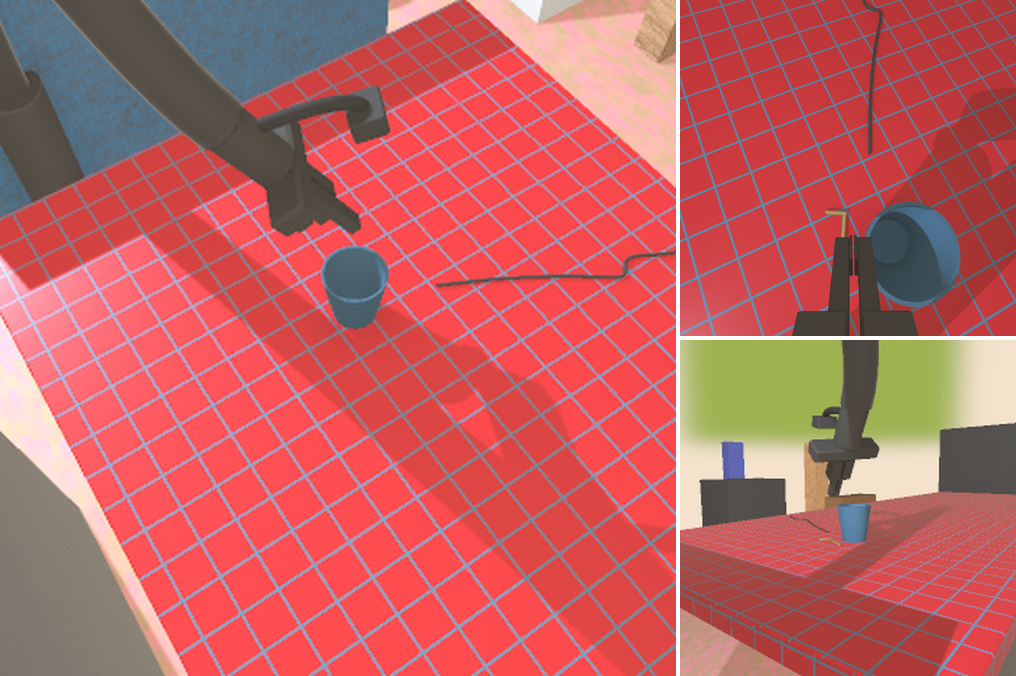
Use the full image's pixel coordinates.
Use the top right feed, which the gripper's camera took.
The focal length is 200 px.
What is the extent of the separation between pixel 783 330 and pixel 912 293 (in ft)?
0.45

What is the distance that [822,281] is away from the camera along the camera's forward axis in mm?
213

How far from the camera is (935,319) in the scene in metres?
0.21

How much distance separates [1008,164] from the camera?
257mm

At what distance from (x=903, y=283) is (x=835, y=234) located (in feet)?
0.28

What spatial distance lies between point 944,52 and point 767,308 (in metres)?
0.39

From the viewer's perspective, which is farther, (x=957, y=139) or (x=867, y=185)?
(x=957, y=139)

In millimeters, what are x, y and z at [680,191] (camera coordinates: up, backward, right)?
(-26, -227, -186)

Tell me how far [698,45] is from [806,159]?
0.712 feet

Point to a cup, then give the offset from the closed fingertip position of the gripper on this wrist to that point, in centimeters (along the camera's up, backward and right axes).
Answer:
(914, 254), offset (-3.9, -7.8, 6.4)

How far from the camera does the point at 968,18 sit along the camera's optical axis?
1.023 ft

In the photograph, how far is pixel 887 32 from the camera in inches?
11.68

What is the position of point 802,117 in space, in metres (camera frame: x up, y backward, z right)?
(0.063, -0.257, -0.058)

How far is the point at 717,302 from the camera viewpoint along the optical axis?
204mm

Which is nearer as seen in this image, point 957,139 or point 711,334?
point 711,334

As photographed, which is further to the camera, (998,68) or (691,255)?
(998,68)

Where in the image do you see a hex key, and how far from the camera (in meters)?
[843,219], 0.225 meters

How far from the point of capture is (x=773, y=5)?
297mm

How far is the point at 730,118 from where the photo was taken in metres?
0.25
